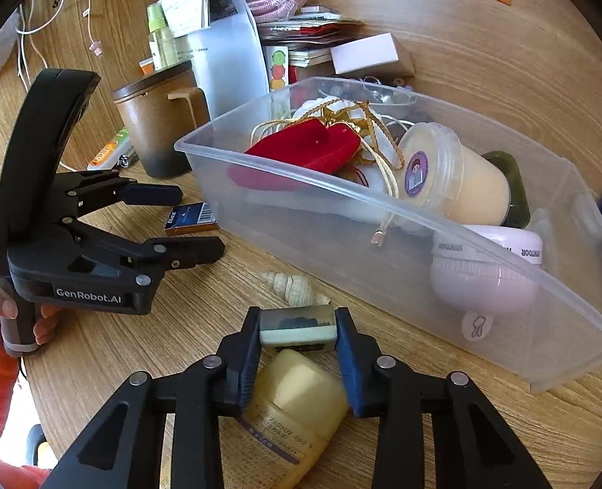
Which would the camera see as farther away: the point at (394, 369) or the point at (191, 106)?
the point at (191, 106)

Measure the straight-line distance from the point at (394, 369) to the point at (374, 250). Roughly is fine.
47 millimeters

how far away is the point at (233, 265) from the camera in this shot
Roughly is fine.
157 millimeters

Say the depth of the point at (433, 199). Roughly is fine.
110 millimeters

